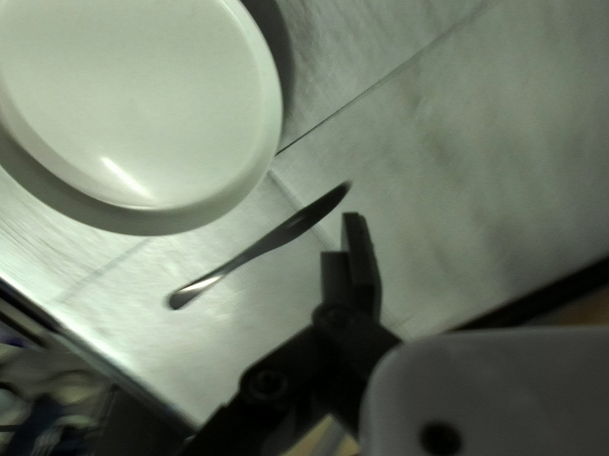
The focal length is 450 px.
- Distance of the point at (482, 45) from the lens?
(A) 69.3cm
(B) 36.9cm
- (B) 36.9cm
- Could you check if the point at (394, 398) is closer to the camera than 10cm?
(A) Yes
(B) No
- (A) Yes
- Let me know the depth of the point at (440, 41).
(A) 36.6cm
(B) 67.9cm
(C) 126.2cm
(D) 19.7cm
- (A) 36.6cm
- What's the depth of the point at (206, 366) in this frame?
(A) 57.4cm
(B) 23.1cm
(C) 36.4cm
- (A) 57.4cm
